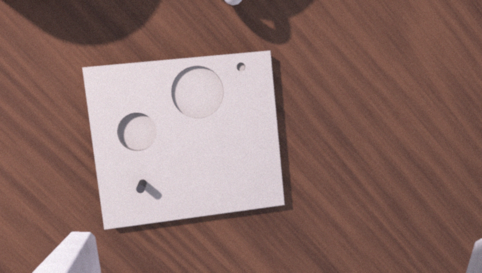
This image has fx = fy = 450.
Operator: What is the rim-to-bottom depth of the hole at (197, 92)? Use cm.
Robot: 0.5
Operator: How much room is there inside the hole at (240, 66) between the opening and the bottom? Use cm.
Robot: 0.5
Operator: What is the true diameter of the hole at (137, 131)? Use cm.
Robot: 2.7
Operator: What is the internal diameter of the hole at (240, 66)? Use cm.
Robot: 0.6
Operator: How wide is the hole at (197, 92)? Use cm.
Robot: 3.7
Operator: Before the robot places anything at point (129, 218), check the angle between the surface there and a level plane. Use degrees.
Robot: 0
